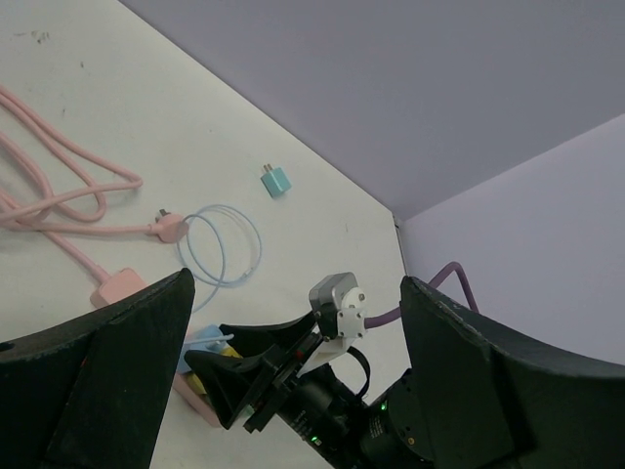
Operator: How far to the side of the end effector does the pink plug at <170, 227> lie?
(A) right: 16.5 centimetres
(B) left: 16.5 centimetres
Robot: (B) left: 16.5 centimetres
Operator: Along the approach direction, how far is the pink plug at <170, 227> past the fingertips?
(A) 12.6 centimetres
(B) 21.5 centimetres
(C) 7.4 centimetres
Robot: (B) 21.5 centimetres
